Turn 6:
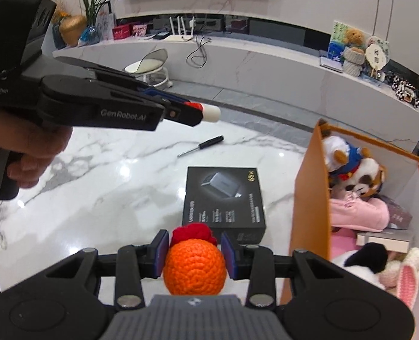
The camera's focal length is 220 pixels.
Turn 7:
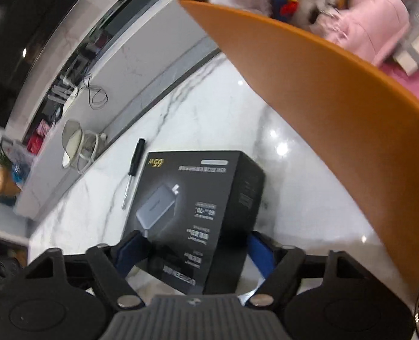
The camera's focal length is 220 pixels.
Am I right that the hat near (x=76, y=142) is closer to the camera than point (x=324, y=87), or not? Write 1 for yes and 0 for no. 0
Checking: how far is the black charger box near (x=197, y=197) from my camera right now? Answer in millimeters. 134 mm.
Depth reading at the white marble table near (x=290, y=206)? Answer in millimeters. 157 mm.
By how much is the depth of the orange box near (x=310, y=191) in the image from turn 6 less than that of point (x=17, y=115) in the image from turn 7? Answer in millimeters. 1049 mm.
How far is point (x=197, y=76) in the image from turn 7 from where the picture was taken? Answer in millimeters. 287 mm.
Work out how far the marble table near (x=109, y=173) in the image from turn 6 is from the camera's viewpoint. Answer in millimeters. 377 mm.
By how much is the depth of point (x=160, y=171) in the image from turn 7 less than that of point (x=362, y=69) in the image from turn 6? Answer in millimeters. 912 mm.
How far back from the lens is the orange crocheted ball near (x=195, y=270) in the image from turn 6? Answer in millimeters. 99 mm.
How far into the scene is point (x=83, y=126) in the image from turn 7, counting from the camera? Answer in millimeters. 1368 mm.
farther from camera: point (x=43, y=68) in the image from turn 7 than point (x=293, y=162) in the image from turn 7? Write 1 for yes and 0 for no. 1
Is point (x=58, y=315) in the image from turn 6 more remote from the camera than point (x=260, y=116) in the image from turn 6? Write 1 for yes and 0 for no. 0
